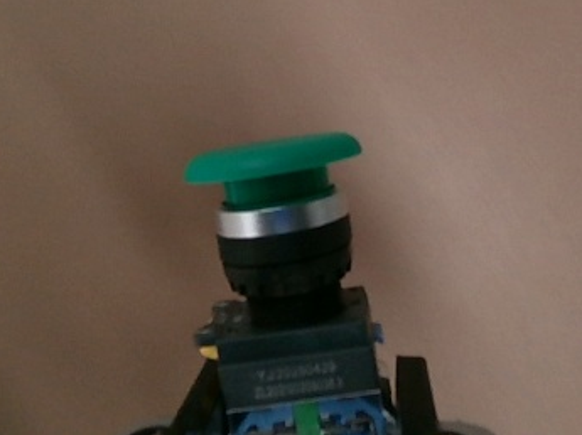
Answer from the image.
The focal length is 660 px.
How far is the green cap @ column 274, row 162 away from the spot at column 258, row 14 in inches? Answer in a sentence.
Going straight from the green cap @ column 274, row 162 to the spot at column 258, row 14 covers 7.3 in.
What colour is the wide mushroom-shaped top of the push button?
Green
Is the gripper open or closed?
The gripper looks open, with its two dark fingers apart on either side of the block-shaped part.
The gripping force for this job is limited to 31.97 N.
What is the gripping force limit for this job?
31.97 N
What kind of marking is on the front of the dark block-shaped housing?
It has faint lines of printed or moulded lettering and digits.
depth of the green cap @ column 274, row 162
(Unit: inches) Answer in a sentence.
In this image, the depth of the green cap @ column 274, row 162 is roughly 5.1 in.
